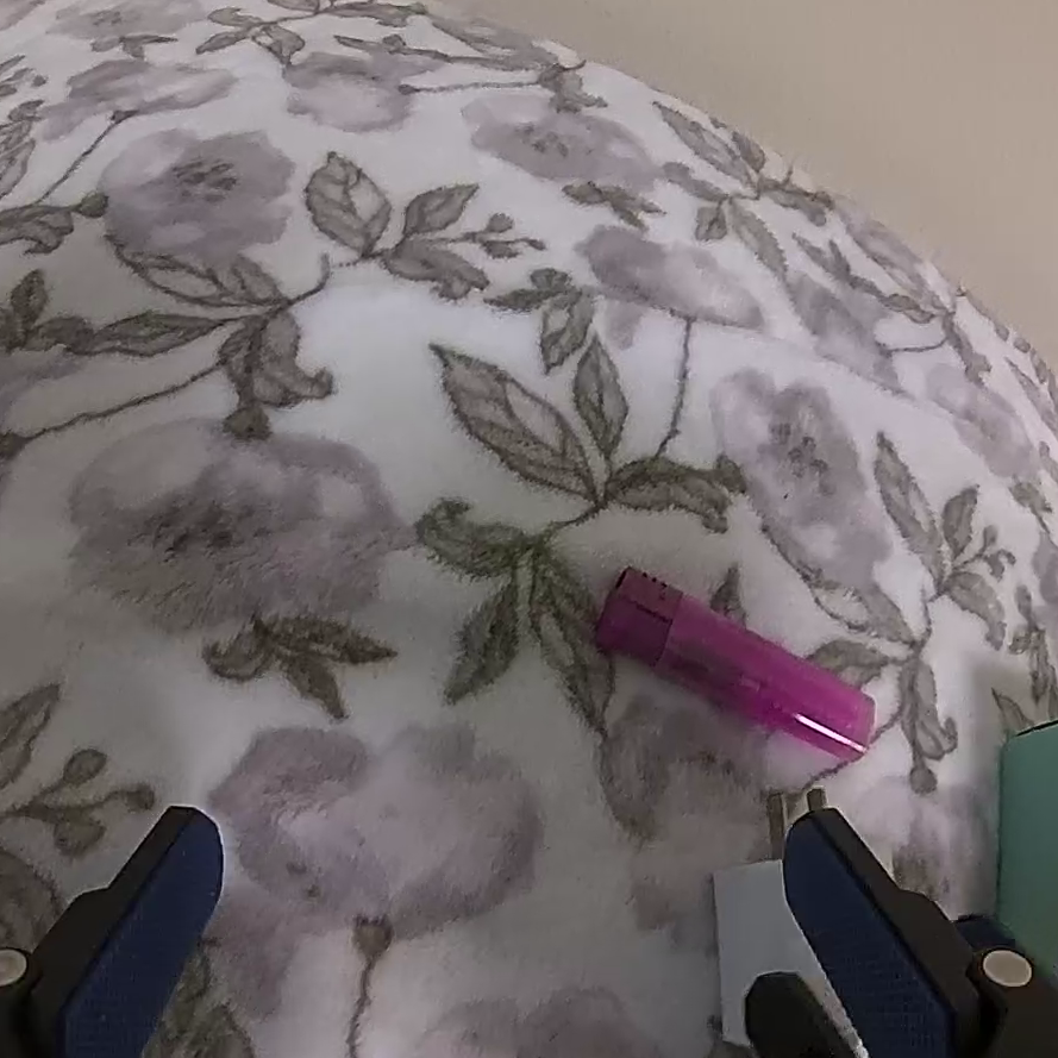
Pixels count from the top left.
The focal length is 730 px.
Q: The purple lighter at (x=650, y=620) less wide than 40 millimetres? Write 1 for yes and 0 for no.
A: 1
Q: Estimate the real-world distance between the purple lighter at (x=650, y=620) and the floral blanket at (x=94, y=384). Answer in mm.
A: 146
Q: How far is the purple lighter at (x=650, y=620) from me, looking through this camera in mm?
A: 164
